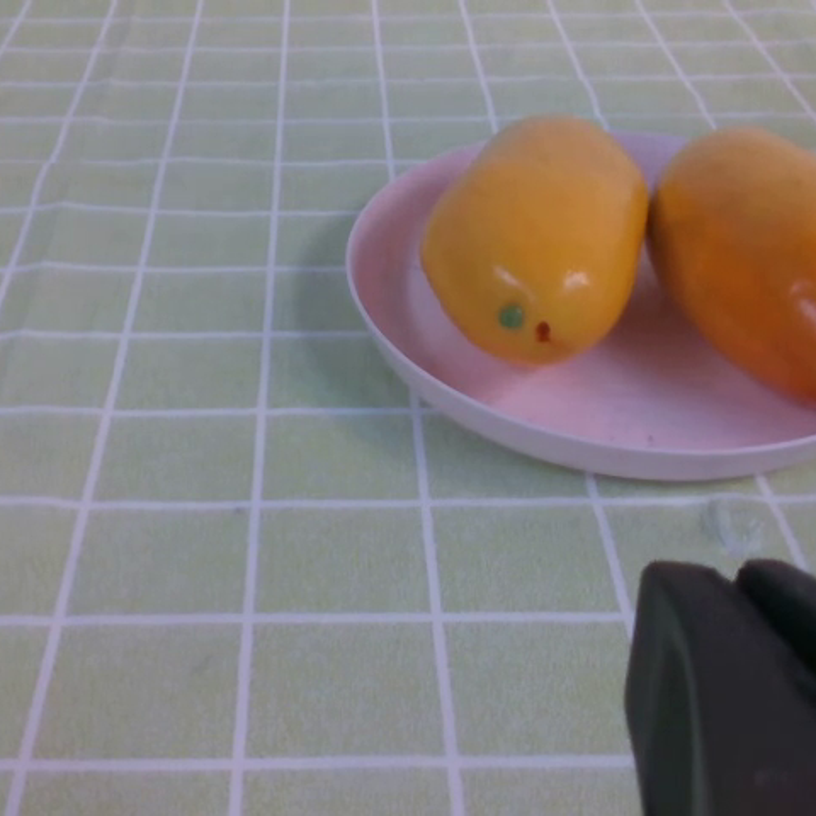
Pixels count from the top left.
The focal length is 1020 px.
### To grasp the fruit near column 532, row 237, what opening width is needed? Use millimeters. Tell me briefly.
Maybe 64 mm.

